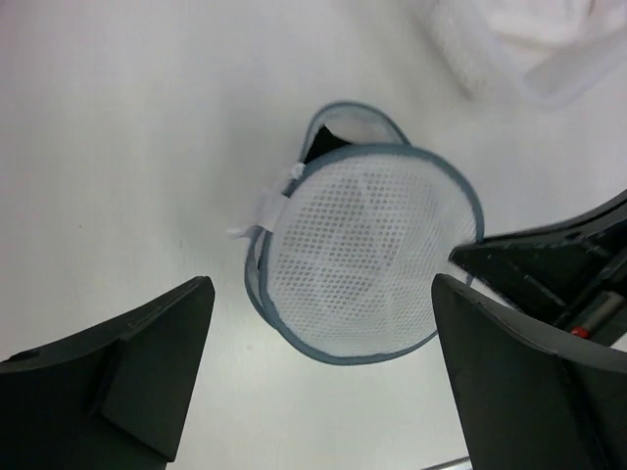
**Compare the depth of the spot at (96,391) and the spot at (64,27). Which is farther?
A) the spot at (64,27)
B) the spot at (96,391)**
A)

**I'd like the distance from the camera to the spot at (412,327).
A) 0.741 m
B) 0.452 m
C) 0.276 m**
C)

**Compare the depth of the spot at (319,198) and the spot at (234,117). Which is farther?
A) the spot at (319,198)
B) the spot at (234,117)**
B)

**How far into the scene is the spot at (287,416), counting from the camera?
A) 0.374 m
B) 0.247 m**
A)

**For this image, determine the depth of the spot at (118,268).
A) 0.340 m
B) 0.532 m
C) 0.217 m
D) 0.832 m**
A)

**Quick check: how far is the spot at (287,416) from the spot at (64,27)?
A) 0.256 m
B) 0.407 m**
B)

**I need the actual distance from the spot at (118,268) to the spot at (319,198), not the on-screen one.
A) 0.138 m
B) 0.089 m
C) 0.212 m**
C)

